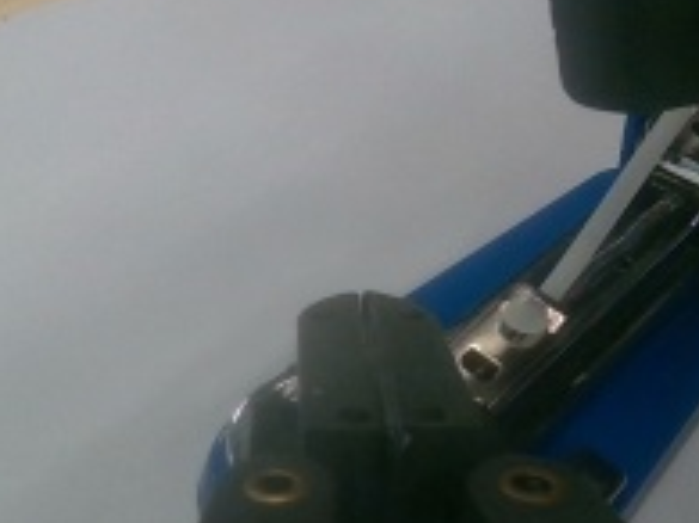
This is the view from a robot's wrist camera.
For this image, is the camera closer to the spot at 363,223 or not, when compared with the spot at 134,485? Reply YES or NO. NO.
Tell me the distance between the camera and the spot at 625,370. 14.4 cm.
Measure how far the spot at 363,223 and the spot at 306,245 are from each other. 1.6 cm.
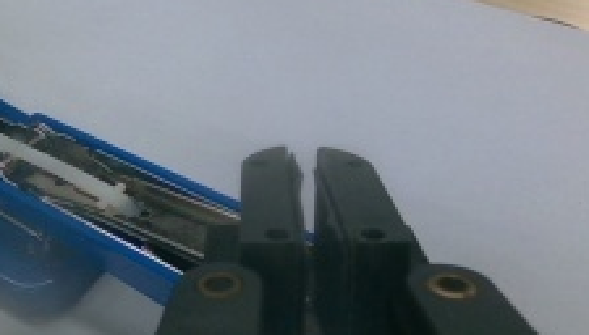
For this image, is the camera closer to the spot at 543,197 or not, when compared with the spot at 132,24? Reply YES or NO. YES.
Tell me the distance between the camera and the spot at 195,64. 22.2 cm.
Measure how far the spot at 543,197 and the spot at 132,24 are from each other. 17.4 cm.
